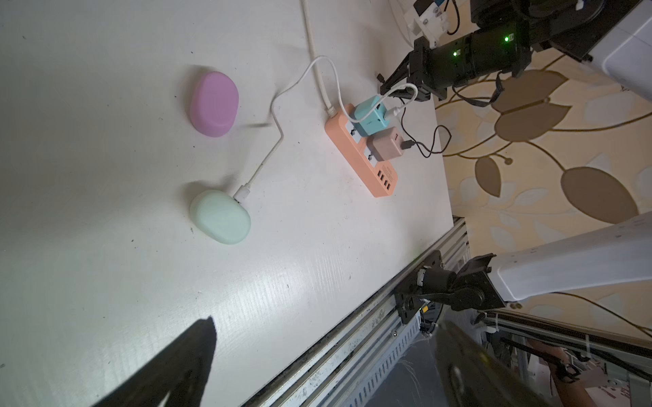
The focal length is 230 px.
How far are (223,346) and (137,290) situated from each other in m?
0.097

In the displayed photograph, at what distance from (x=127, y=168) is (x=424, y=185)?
53.3 centimetres

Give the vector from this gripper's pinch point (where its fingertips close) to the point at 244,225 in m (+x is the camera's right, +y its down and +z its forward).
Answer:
(-0.082, -0.029, 0.137)

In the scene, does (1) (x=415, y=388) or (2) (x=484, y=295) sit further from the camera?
(1) (x=415, y=388)

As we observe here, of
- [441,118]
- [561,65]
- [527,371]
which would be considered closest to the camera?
[561,65]

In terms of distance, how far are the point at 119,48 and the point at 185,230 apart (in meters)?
0.160

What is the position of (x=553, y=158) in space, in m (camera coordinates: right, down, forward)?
(0.532, -0.096, 0.529)

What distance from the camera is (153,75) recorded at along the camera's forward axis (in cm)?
21.3

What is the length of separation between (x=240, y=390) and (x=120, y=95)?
0.292m

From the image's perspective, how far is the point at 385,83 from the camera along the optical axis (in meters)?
0.427

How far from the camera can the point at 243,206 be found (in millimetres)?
260

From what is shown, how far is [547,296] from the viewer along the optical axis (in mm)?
598

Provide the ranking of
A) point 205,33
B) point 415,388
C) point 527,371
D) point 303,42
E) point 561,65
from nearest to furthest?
point 205,33
point 303,42
point 415,388
point 561,65
point 527,371

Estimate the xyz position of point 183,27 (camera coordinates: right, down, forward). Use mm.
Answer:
(-144, -168, 232)

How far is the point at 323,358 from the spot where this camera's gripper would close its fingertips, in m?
0.270

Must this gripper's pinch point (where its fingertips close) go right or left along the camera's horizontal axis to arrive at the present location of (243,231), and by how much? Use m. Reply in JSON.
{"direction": "left", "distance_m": 0.083}

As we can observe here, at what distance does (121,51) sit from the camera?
19.9 centimetres

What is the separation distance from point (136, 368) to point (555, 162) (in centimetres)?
80.2

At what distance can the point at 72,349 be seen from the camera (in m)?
0.169

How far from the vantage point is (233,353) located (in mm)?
241

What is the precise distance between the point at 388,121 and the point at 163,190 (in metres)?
0.285

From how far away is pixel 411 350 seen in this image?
0.451 meters

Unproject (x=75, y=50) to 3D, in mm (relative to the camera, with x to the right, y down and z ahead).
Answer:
(-199, -114, 181)

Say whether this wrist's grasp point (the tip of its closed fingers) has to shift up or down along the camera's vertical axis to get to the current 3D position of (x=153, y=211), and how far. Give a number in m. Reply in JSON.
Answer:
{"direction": "up", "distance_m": 0.043}

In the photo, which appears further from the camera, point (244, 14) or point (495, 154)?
point (495, 154)

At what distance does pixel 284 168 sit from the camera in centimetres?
29.7
